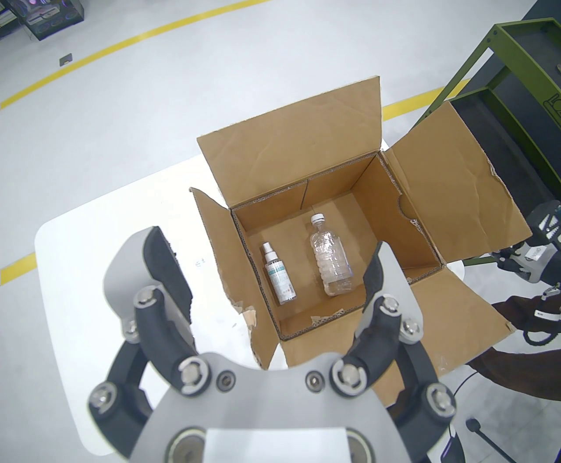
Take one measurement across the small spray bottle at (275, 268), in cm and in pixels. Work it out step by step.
True size: about 13.7 cm
Edges: (265, 243), (288, 300)
Apparent size = sqrt((288 - 265)^2 + (300 - 243)^2) = 61 px
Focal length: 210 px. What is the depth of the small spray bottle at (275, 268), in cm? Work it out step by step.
Distance from the camera = focal length * true size / apparent size = 210 * 13.7 / 61 = 47.2 cm
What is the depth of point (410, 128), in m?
1.30
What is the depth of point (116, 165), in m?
1.24
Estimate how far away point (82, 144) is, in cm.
128.1
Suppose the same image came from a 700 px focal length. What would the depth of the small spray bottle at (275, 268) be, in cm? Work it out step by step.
Distance from the camera = focal length * true size / apparent size = 700 * 13.7 / 61 = 157.2 cm
